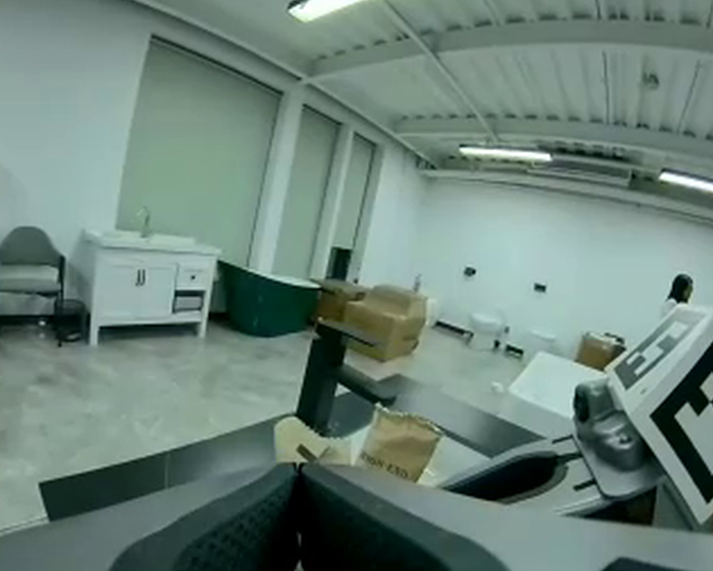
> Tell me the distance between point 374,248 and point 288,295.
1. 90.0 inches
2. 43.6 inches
1.
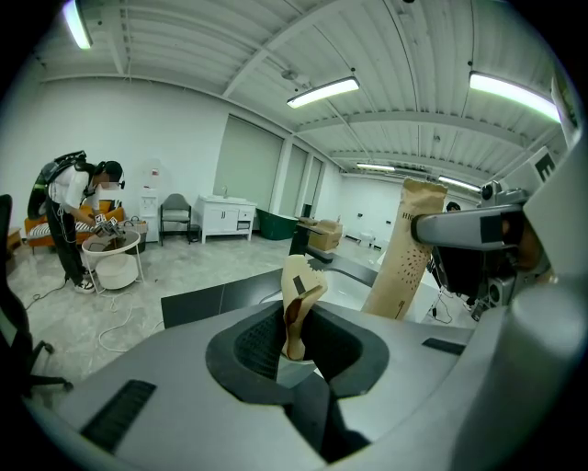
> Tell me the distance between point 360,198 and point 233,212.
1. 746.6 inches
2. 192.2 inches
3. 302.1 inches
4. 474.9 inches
2.
